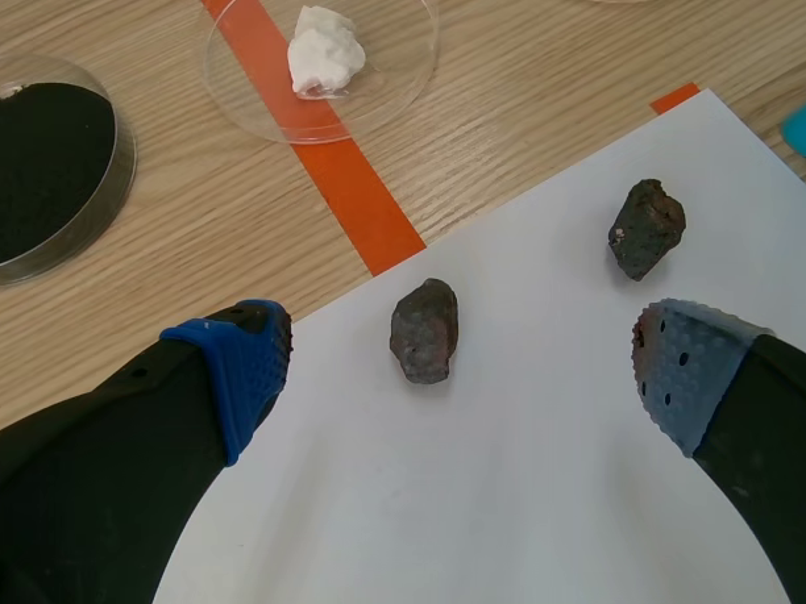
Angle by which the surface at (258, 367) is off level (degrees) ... 79
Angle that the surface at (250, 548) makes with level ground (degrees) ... 1
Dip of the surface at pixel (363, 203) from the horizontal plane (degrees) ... 0
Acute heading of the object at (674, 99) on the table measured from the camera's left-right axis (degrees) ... 30
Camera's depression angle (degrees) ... 68
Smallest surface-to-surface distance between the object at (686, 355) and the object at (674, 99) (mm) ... 102
